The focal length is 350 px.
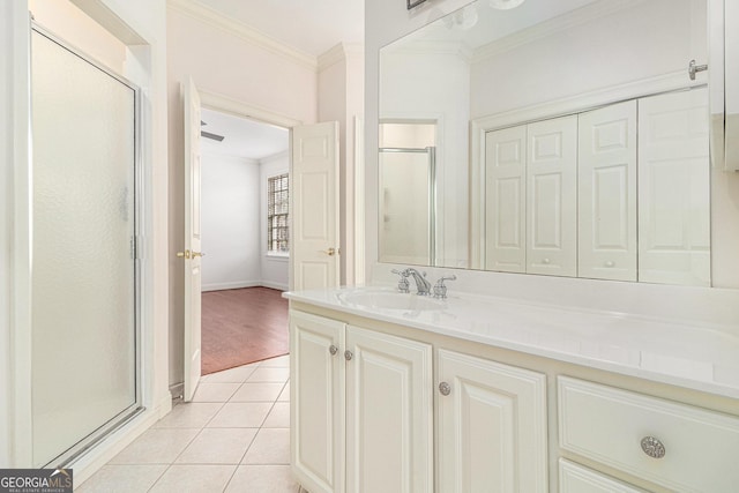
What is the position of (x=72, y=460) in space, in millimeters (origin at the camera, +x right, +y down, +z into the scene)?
(-1336, 960, 1562)

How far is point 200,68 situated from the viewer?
2688mm

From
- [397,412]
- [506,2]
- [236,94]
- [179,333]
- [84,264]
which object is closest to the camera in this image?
[397,412]

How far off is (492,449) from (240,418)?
176 cm

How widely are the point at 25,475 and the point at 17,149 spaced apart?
45.5 inches

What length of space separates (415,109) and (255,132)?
447 cm

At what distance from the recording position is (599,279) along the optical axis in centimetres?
112

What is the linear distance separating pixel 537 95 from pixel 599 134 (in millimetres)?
287

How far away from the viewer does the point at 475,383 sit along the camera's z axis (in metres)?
0.88

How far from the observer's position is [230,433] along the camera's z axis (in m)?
1.95

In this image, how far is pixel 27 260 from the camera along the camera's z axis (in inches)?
49.1

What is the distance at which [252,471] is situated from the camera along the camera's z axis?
1.63 m

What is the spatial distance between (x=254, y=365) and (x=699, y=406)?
2.96m

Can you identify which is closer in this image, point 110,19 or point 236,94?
point 110,19

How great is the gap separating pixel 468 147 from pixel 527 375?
105 centimetres

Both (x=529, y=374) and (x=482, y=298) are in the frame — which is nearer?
(x=529, y=374)

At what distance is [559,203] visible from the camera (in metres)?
1.25

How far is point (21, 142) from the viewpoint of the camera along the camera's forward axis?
1.21m

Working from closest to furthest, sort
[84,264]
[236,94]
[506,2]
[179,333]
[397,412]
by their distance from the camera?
[397,412] → [506,2] → [84,264] → [179,333] → [236,94]

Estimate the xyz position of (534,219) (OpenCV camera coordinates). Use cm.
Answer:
(62, -10, 131)

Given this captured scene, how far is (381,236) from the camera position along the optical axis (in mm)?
1888

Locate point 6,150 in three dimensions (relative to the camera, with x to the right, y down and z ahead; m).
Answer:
(-1.22, -0.32, 1.17)
